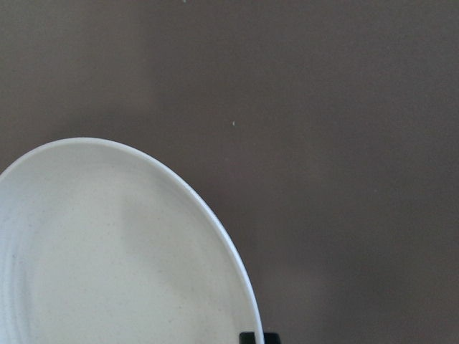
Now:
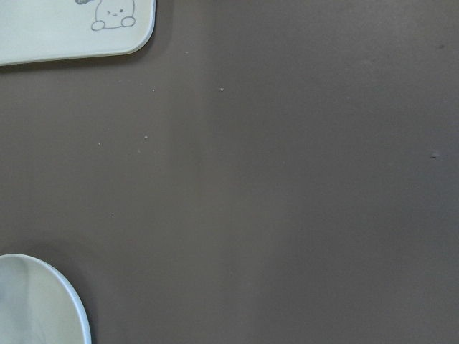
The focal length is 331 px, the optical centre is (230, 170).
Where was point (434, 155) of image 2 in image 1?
out of view
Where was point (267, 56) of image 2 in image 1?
out of view
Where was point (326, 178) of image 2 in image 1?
out of view
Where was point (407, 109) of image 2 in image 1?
out of view
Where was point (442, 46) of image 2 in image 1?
out of view
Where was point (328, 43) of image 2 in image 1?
out of view
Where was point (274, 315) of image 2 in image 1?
out of view
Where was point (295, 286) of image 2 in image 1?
out of view
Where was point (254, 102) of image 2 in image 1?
out of view
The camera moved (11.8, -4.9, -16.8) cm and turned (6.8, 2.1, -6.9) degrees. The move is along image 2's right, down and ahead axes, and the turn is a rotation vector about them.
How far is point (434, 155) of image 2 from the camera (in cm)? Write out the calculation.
Match in image 1: out of view, so can't triangulate
Depth by eye ~ 27.9 cm
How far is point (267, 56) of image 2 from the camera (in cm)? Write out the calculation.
Match in image 1: out of view, so can't triangulate
Depth by eye ~ 32.9 cm
